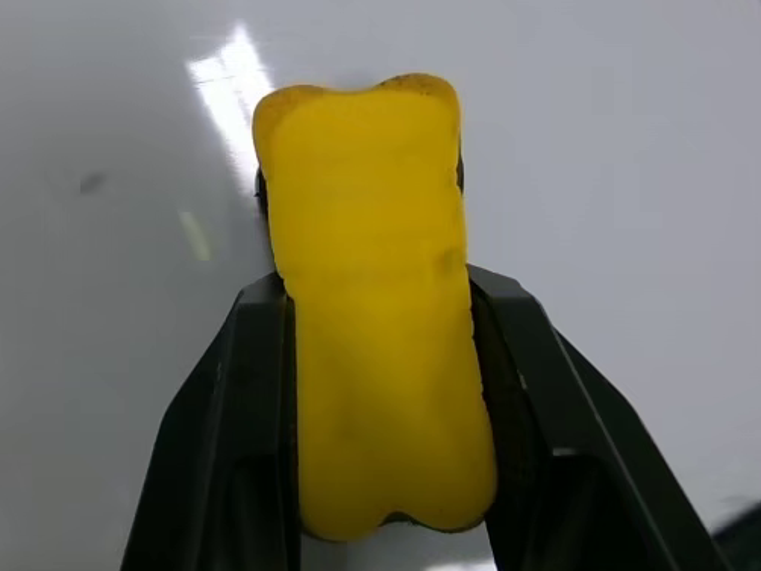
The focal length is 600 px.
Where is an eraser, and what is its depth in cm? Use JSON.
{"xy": [372, 329], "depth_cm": 7.8}
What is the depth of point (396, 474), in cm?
7.5
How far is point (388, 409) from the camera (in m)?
0.075
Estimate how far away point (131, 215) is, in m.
0.112
